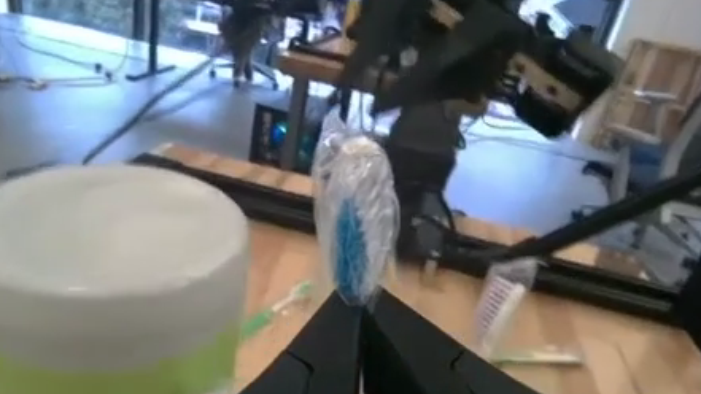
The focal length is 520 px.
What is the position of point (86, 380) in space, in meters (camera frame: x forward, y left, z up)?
(0.157, 0.085, -0.059)

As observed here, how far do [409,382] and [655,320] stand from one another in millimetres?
671

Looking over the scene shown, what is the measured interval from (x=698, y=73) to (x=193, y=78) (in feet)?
12.66

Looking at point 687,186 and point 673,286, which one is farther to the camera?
point 673,286

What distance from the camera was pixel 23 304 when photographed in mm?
146

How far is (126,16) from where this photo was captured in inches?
180.23

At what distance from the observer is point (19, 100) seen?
3296 mm

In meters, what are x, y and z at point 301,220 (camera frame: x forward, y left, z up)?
(0.661, 0.065, -0.030)

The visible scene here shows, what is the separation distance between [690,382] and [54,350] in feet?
1.94

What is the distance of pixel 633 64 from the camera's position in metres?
3.94

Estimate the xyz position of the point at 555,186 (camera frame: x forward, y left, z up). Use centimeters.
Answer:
(339.2, -130.5, 6.3)

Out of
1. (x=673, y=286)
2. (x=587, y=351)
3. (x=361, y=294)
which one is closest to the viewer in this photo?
(x=361, y=294)

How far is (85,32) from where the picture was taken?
4.68 meters

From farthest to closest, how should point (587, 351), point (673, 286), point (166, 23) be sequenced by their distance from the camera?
point (166, 23)
point (673, 286)
point (587, 351)

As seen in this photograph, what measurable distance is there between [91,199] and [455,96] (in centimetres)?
18.7

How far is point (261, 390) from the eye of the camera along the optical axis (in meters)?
0.06

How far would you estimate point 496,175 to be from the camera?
3.38 m

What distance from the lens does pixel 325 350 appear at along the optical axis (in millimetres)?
73

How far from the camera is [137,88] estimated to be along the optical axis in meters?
4.00

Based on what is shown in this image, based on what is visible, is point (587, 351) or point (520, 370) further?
point (587, 351)

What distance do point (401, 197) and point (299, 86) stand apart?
135.9 centimetres

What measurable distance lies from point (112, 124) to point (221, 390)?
3.41 m
